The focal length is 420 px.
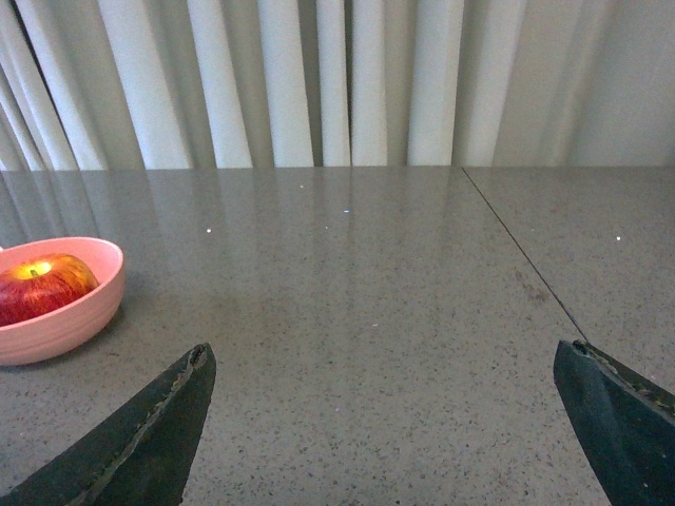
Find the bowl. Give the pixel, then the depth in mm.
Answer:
[63, 323], 296 mm

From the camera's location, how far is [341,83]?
2.128 ft

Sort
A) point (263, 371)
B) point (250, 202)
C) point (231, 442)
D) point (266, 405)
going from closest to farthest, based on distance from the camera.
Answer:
1. point (231, 442)
2. point (266, 405)
3. point (263, 371)
4. point (250, 202)

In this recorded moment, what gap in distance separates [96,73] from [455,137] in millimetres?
596

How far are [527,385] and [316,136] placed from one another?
54.8 cm

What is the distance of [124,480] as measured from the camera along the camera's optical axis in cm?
6.6

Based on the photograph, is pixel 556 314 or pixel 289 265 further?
pixel 289 265

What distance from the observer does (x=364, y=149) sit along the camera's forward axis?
0.70 m

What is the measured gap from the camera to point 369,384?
0.983ft

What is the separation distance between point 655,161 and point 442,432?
0.72 meters

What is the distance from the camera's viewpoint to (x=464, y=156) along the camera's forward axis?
721mm

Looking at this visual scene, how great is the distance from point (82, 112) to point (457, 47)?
0.60 meters

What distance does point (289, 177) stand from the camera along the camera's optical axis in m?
0.67

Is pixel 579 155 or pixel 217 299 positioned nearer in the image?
pixel 217 299

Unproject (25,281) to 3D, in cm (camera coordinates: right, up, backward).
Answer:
(-24.2, -1.9, -32.2)

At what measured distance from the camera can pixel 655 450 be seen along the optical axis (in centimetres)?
7.2

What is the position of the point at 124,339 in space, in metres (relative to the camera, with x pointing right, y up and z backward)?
(-0.177, -0.068, -0.346)

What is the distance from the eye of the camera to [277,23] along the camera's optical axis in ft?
1.98
